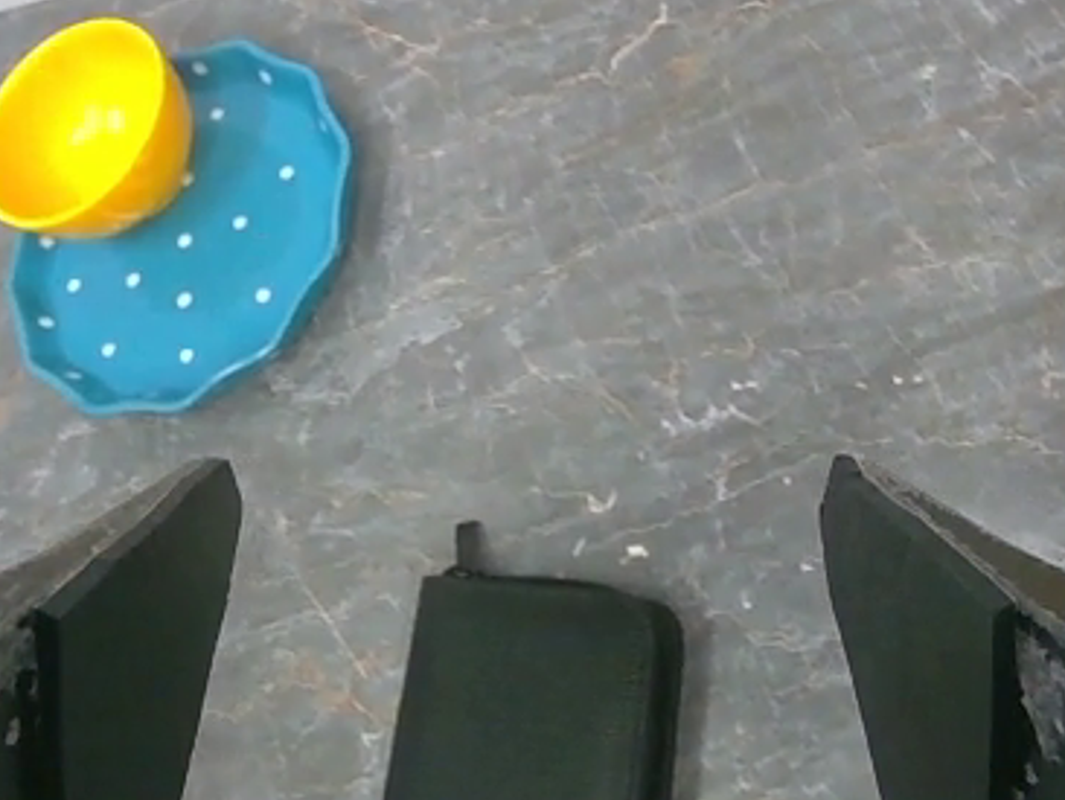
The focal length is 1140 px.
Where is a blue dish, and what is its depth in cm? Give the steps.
Location: (146, 318)
Endpoints: (64, 394), (324, 96)
Size in pixels = sqrt((324 - 64)^2 + (394 - 96)^2) = 395 px
True size ≈ 18.8 cm
Depth = focal length * true size / size in pixels = 1140 * 18.8 / 395 = 54.3 cm
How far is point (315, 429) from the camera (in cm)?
50.8
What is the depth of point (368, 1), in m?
0.589
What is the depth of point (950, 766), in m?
0.106
